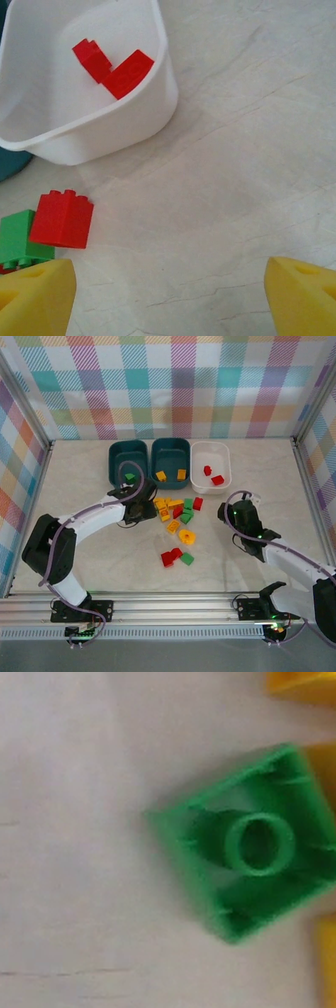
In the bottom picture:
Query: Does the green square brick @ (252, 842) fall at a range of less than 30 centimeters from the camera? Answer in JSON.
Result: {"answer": true}
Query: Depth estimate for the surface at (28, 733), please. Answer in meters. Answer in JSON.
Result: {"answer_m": 0.149}
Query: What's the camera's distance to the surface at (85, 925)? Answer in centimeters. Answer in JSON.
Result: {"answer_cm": 15.5}
